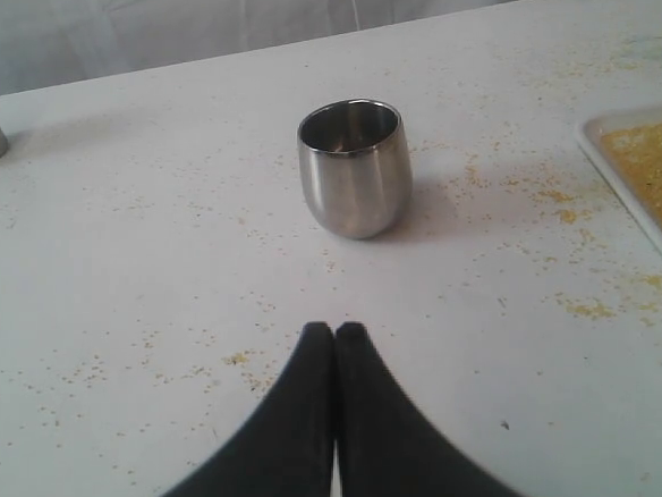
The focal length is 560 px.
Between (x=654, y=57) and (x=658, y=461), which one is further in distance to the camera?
(x=654, y=57)

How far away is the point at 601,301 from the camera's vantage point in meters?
0.308

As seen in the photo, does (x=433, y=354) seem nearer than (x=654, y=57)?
Yes

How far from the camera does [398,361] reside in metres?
0.296

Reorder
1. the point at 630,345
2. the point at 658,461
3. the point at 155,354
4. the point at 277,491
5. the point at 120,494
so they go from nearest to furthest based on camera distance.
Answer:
the point at 277,491 → the point at 658,461 → the point at 120,494 → the point at 630,345 → the point at 155,354

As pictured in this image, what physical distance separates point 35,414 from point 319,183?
20.1cm

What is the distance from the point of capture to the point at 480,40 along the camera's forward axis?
58.7 centimetres

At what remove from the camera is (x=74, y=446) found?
28.5 cm

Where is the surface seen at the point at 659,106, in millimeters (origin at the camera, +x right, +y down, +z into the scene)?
(255, -111, 434)

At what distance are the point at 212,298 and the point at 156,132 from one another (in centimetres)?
25.9

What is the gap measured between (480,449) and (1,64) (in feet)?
2.640

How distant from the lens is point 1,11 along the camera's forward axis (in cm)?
71.7

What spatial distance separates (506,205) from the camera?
0.380 m

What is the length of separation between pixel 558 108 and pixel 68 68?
64.6 centimetres

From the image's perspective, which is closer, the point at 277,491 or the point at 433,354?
the point at 277,491

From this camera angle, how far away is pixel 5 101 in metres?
0.671

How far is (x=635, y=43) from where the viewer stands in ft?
1.744

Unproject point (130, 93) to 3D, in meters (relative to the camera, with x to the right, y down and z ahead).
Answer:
(-0.228, -0.176, 0.627)

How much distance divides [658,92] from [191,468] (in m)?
0.449

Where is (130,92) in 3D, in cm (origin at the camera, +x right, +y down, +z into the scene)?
(-22.9, -17.8, 63.0)

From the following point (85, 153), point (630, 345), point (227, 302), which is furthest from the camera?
point (85, 153)

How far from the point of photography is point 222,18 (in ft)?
2.373

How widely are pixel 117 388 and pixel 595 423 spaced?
0.785 ft
